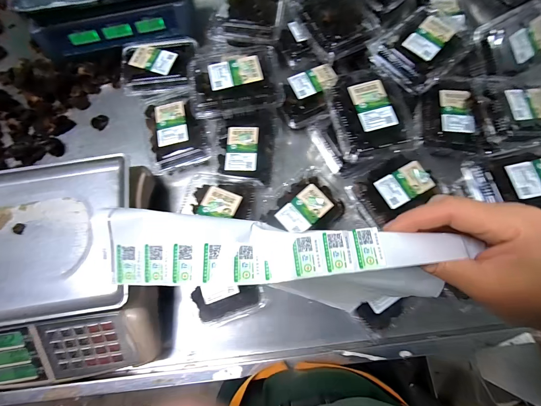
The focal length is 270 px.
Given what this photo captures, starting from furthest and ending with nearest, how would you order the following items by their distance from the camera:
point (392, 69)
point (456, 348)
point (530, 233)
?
1. point (456, 348)
2. point (392, 69)
3. point (530, 233)

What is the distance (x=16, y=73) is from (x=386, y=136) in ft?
2.765

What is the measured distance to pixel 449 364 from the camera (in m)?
1.038

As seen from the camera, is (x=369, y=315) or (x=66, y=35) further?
(x=66, y=35)

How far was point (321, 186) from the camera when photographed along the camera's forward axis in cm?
52.6

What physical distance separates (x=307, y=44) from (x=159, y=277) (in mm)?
565

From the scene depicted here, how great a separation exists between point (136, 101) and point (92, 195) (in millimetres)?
294

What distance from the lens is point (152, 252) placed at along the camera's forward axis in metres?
0.175

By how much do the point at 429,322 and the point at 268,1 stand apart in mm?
700

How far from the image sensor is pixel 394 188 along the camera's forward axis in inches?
18.74

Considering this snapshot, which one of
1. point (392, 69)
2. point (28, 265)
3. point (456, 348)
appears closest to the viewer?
point (28, 265)

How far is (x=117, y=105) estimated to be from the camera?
62.6 cm

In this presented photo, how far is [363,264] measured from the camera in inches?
6.67

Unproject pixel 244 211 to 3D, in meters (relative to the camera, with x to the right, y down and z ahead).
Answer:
(-0.042, 0.014, 0.426)

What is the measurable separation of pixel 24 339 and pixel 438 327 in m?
0.669

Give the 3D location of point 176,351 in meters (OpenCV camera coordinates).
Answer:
(-0.166, 0.261, 0.471)

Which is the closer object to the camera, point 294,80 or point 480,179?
point 480,179

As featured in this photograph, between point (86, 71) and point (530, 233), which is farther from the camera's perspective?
point (86, 71)

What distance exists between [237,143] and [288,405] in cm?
41.7

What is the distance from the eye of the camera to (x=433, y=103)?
0.533 metres

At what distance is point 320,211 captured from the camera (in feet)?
1.554

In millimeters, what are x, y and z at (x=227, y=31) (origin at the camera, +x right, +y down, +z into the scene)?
(-87, -349, 544)

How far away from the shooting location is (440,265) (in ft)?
0.566
